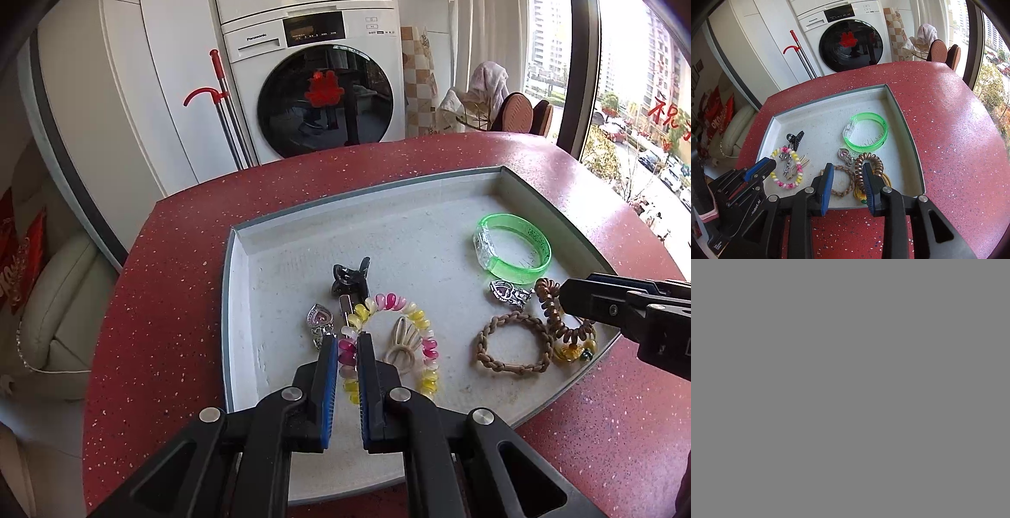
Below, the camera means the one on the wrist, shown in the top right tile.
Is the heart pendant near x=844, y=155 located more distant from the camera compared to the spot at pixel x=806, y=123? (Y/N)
N.

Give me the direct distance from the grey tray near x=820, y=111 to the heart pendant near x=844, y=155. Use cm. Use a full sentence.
The vector from the grey tray near x=820, y=111 to the heart pendant near x=844, y=155 has a length of 13.2 centimeters.

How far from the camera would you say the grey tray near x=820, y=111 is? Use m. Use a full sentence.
Looking through the camera, the grey tray near x=820, y=111 is about 0.273 meters away.

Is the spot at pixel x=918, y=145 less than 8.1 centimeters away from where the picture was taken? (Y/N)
N.

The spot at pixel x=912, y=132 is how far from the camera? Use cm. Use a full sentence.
The camera sees the spot at pixel x=912, y=132 at a depth of 18.9 centimeters.

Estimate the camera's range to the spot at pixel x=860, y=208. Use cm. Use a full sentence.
The camera is separated from the spot at pixel x=860, y=208 by 14.7 centimeters.

